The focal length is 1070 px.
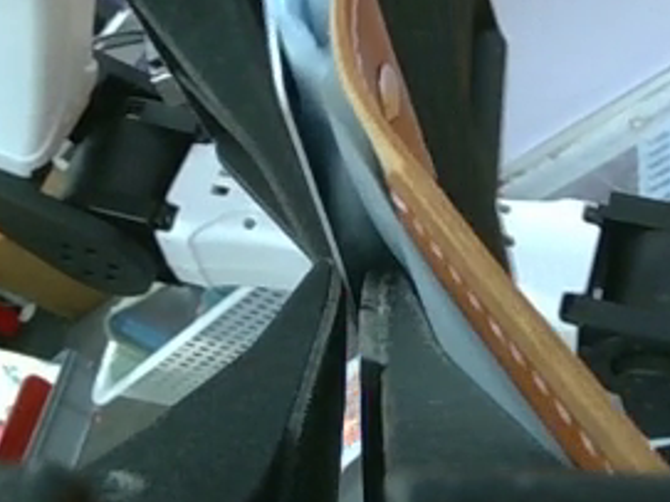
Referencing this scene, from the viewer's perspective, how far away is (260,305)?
87.7 cm

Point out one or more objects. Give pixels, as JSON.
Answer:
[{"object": "thin pale sheet", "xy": [278, 30]}]

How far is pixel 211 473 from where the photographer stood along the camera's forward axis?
79mm

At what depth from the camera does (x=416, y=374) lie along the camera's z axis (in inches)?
3.99

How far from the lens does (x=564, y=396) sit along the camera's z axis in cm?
10.4

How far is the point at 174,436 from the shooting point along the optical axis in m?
0.088

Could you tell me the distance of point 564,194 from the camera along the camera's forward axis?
2.503 feet

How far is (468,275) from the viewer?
116 mm
